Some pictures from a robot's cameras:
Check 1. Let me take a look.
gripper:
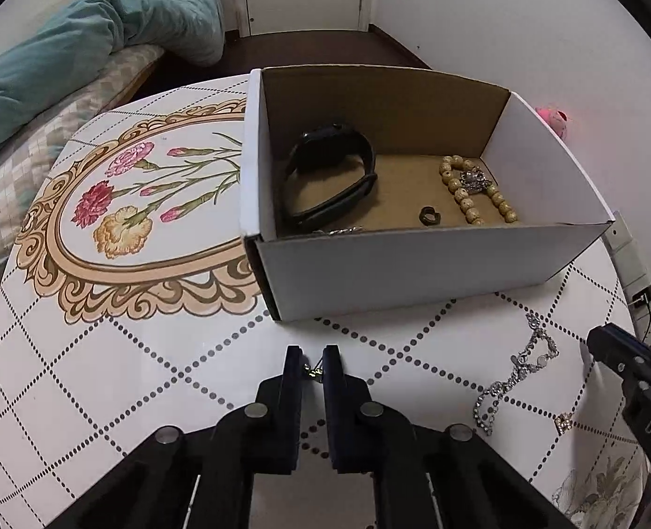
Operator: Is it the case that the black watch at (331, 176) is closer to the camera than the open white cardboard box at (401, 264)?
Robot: no
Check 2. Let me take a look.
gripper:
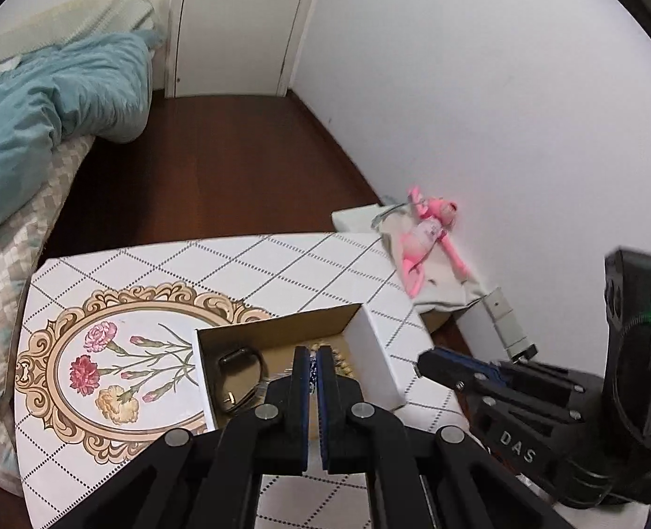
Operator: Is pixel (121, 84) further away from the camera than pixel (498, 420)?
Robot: yes
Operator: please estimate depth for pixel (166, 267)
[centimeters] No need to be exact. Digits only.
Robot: 34
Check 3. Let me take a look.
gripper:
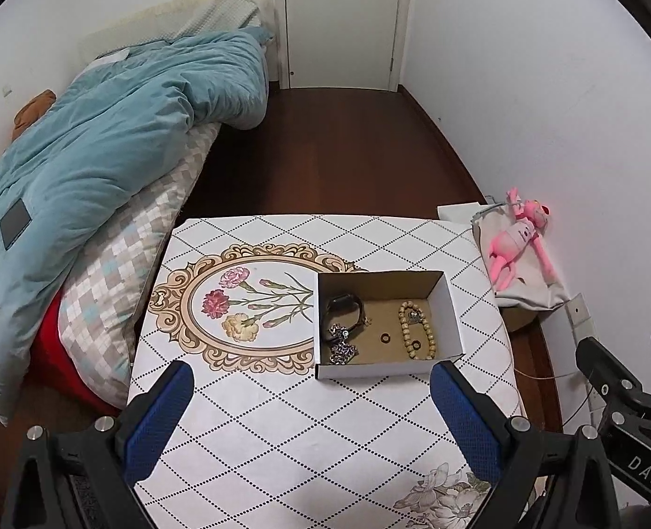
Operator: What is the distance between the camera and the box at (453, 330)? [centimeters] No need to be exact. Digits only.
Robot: 33
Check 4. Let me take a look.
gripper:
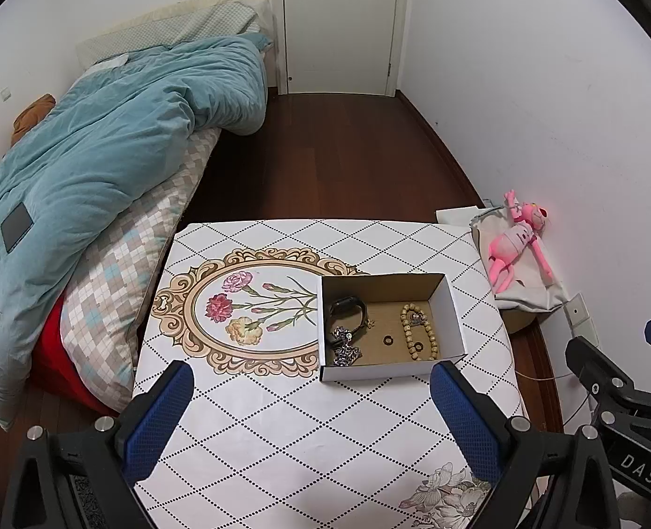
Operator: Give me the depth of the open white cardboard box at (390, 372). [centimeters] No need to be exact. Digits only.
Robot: 33
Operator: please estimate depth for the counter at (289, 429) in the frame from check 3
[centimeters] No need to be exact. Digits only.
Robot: 31
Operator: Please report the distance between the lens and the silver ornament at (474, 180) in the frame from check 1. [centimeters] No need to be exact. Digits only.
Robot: 18
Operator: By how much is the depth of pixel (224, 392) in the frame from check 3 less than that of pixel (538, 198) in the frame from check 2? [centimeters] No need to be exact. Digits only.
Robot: 25
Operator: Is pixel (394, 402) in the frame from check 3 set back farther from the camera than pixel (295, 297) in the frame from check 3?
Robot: no
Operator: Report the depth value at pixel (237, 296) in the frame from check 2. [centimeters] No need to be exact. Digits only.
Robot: 34
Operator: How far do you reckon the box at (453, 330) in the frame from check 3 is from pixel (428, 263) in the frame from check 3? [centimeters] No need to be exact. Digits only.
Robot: 16
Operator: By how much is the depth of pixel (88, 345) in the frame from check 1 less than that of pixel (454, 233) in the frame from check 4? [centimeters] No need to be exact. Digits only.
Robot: 39
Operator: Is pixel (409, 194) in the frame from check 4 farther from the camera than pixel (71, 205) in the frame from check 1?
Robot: yes
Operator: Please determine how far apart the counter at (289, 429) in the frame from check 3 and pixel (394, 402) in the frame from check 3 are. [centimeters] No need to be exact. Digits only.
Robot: 14
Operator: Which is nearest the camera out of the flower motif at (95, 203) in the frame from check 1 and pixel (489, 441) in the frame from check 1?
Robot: pixel (489, 441) in the frame from check 1
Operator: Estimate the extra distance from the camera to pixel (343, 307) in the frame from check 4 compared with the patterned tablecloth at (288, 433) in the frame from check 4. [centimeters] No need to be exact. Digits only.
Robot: 8
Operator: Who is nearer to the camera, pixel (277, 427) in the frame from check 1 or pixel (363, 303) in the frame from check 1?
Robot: pixel (277, 427) in the frame from check 1
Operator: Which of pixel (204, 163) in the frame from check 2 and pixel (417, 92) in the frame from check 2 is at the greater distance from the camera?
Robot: pixel (204, 163) in the frame from check 2
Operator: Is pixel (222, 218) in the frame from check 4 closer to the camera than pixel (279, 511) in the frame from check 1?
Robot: no
